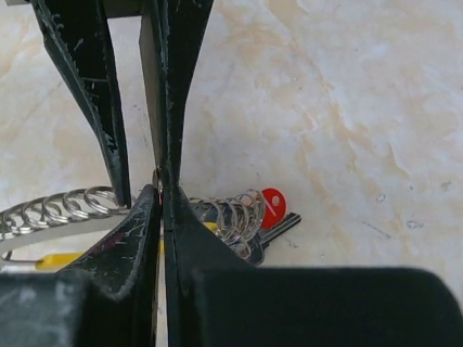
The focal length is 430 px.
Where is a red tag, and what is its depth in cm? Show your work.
Position in the image: (277, 207)
Endpoints: (273, 189), (273, 226)
Apparent size = 226 - 189 = 37 px
True size ≈ 2.3 cm
Distance = focal length × true size / apparent size = 430 × 2.3 / 37 = 26.7 cm
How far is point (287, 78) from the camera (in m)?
0.313
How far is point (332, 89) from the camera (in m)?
0.309
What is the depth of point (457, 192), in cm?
27.6
